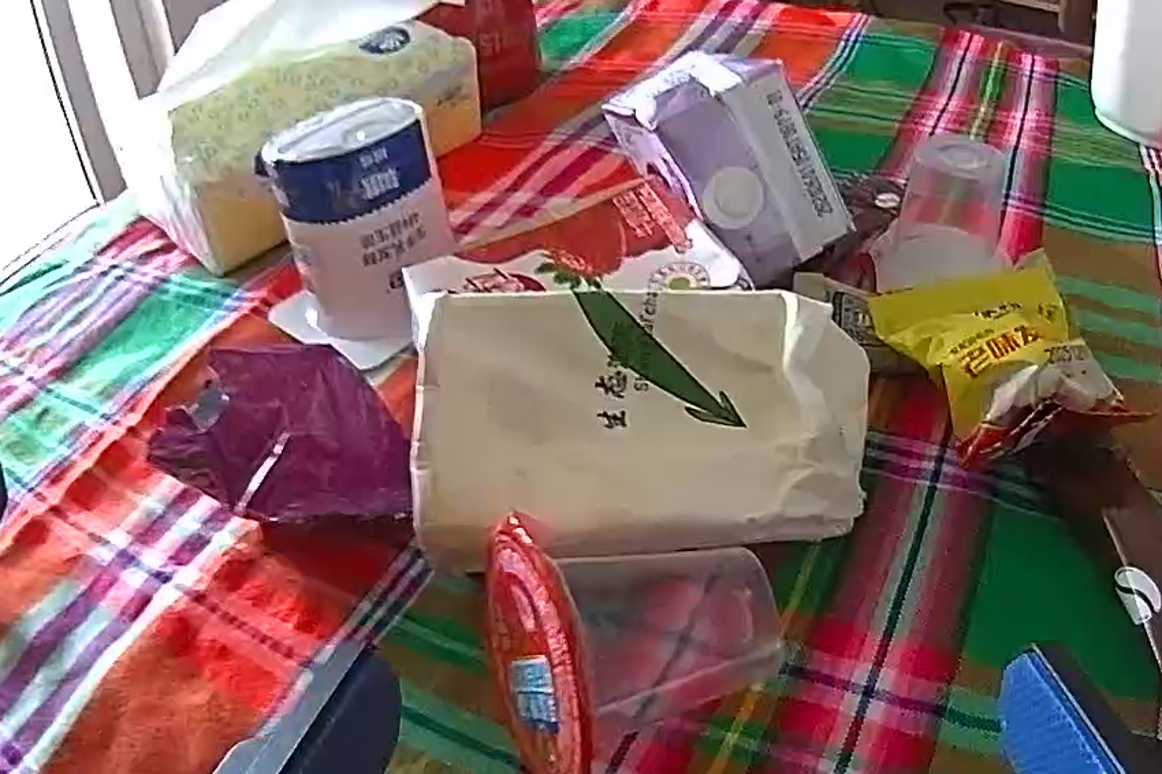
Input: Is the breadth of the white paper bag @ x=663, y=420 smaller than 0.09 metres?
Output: yes
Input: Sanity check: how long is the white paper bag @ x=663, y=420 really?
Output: Maybe 0.087 metres.
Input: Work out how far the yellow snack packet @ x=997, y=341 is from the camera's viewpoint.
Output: Close to 0.177 metres.
